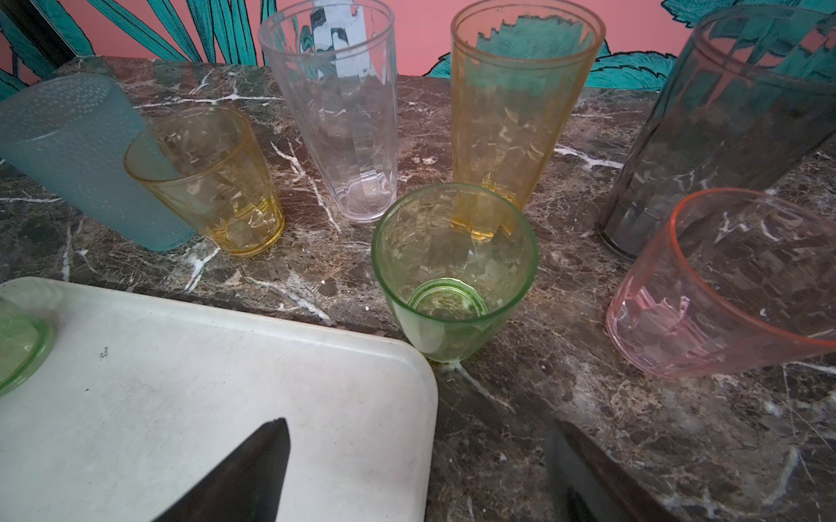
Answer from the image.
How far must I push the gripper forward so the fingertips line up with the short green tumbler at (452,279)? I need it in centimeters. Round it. 15 centimeters
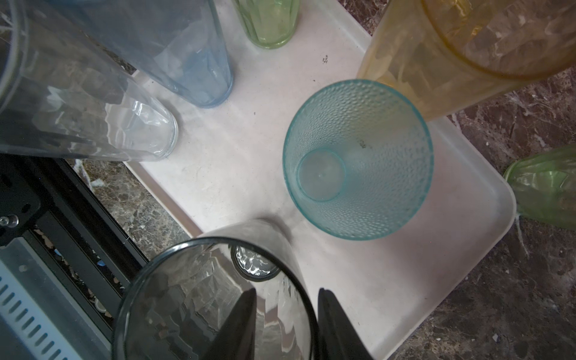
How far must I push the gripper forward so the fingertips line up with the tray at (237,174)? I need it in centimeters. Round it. 14 centimeters
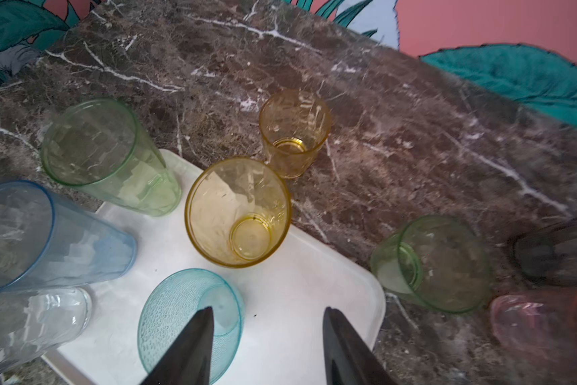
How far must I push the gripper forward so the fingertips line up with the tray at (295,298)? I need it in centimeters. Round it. 13 centimeters
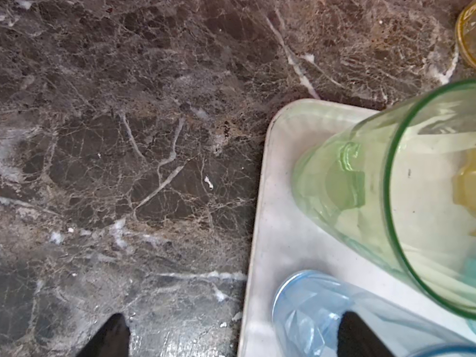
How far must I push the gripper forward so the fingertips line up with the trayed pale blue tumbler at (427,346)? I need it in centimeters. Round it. 1 centimeter
